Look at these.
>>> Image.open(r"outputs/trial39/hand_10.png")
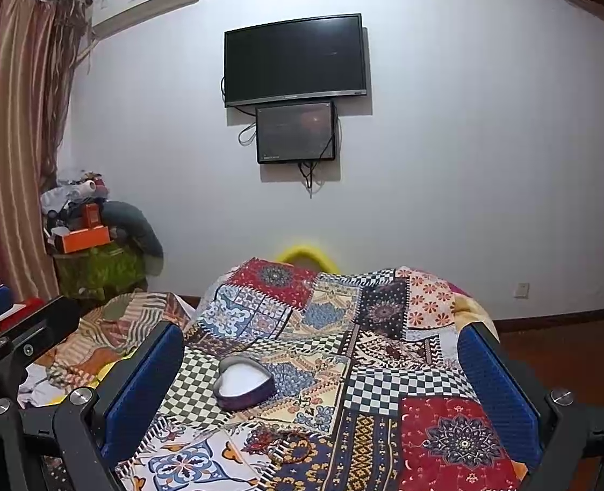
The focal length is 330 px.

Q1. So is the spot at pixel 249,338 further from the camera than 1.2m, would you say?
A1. No.

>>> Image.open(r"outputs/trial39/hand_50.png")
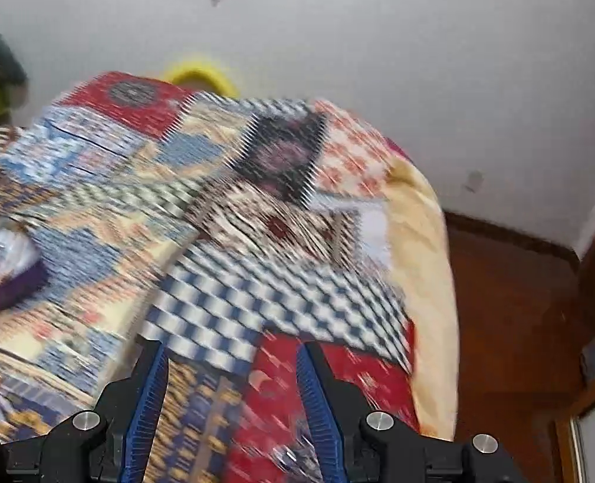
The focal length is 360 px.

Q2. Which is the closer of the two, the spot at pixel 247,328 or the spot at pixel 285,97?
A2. spot at pixel 247,328

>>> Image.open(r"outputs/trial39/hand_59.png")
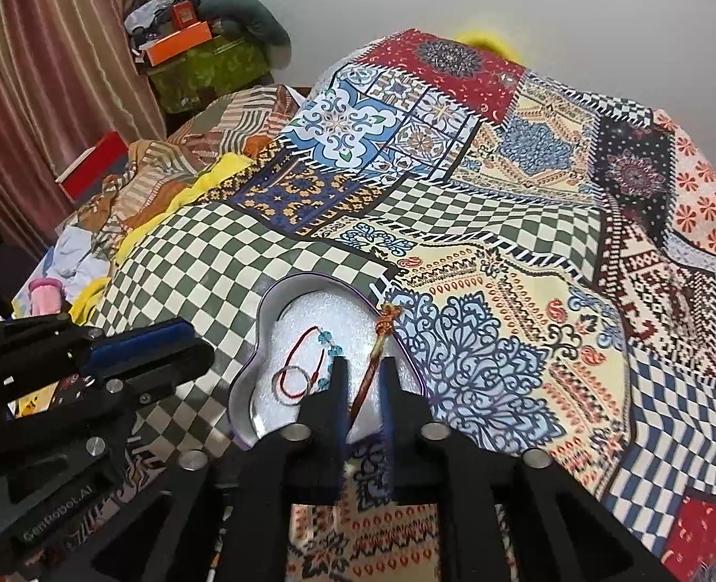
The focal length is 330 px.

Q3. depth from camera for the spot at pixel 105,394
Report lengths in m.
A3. 0.09

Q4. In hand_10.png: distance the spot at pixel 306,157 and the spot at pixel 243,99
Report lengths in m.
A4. 0.45

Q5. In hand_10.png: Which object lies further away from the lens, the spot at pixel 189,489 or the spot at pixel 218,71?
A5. spot at pixel 218,71

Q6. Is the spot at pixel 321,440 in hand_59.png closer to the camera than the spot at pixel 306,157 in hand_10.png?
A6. Yes.

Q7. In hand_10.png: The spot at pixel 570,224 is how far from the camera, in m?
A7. 1.40

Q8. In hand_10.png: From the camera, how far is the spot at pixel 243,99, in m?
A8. 1.55

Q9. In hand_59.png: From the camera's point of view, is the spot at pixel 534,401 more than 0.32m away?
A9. No.

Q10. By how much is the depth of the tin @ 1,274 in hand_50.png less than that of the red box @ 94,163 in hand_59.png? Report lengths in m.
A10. 0.54

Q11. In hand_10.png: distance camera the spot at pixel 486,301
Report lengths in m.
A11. 1.62

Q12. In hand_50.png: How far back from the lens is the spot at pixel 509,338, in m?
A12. 1.22

